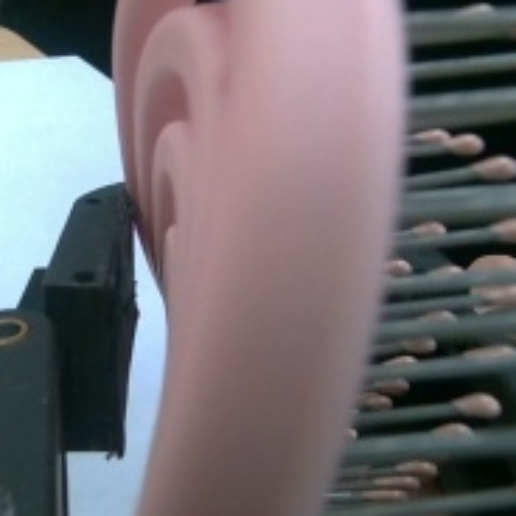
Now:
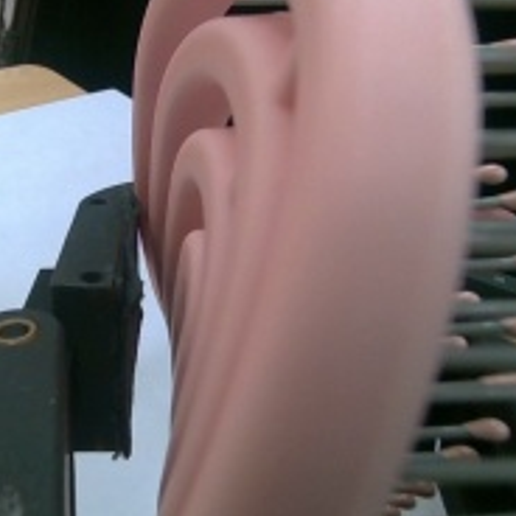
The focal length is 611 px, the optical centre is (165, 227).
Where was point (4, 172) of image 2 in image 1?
out of view
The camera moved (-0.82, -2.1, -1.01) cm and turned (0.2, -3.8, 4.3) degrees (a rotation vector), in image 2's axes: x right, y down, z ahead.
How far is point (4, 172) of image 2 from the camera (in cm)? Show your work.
Match in image 1: out of view, so can't triangulate
Depth by eye: about 43.3 cm
